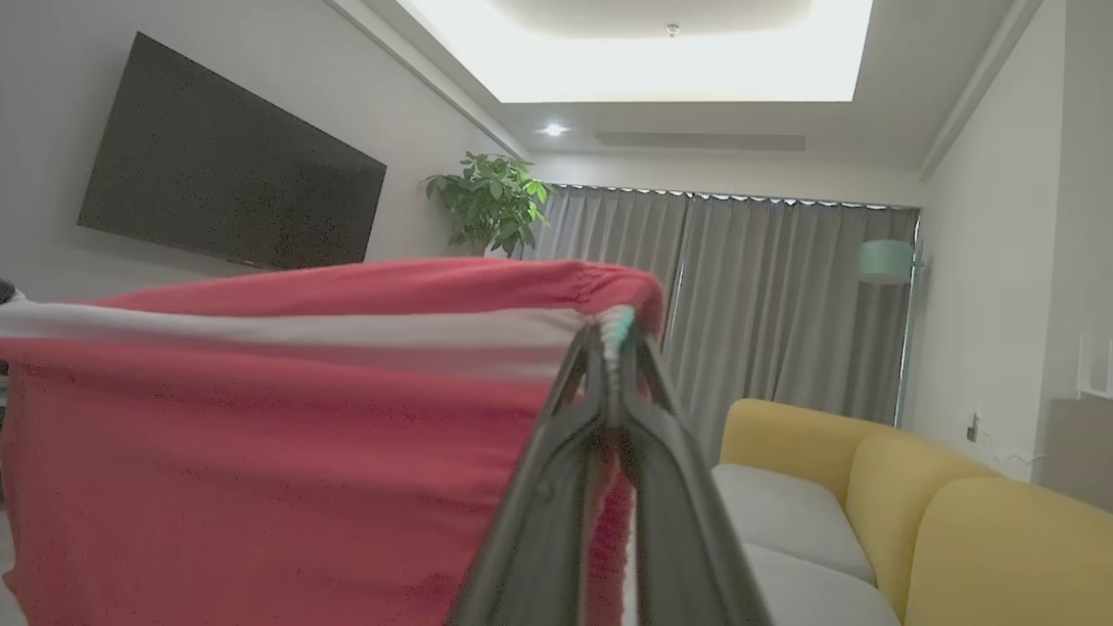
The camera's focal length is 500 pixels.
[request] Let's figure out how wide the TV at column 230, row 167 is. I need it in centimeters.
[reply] Looks like 72.2 centimeters.
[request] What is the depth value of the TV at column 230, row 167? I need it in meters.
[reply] 2.071 meters or so.
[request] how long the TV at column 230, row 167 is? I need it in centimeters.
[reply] around 118.0 centimeters
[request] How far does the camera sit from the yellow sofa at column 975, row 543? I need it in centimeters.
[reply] About 86.5 centimeters from the camera.
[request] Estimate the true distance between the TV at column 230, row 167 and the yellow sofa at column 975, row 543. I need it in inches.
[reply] Best guess: 107.0 inches.
